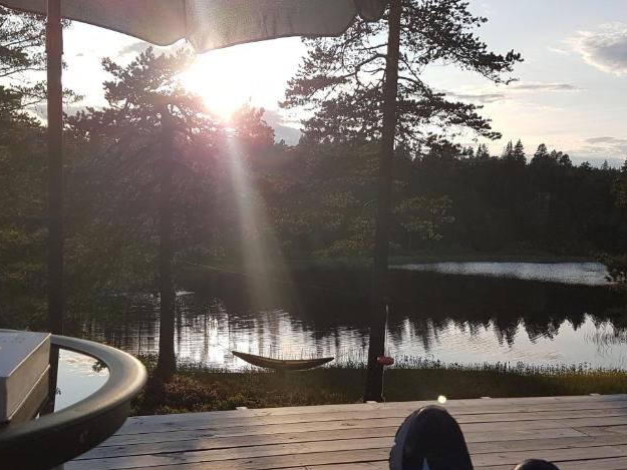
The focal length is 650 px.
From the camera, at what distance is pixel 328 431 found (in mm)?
3068

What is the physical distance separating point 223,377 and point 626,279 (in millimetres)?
7784

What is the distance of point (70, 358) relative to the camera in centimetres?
137

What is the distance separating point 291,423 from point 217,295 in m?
24.8

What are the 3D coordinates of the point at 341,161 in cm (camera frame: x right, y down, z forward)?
(46, -120, 1074)

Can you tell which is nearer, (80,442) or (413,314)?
(80,442)

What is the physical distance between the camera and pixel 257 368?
15196 millimetres

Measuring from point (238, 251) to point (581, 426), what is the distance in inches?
525

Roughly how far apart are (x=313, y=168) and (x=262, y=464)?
28.2 feet

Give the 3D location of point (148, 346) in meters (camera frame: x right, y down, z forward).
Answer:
(-4.61, 3.12, 18.28)

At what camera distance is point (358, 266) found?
37229 millimetres

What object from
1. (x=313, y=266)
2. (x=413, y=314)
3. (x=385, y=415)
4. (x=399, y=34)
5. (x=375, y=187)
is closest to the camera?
(x=385, y=415)

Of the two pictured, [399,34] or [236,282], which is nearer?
[399,34]

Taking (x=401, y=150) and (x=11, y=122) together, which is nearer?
(x=401, y=150)

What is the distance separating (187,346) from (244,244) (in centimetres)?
635

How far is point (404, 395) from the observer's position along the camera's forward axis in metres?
11.7

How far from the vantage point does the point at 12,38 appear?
1242 centimetres

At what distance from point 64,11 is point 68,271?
1087cm

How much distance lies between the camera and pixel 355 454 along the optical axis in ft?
9.10

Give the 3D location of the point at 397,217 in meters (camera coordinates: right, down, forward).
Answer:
(1.39, -0.28, 10.76)

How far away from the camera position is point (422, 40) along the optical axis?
371 inches

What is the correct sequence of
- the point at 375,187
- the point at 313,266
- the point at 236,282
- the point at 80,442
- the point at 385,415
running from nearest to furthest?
1. the point at 80,442
2. the point at 385,415
3. the point at 375,187
4. the point at 236,282
5. the point at 313,266

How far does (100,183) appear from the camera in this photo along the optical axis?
40.7ft
